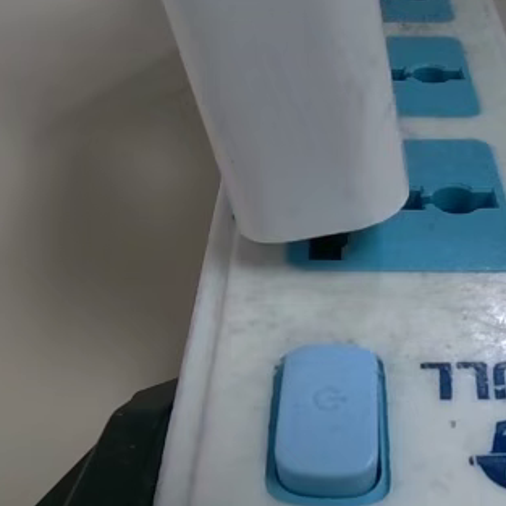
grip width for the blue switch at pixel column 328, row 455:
0.012 m
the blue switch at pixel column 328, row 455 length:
0.018 m
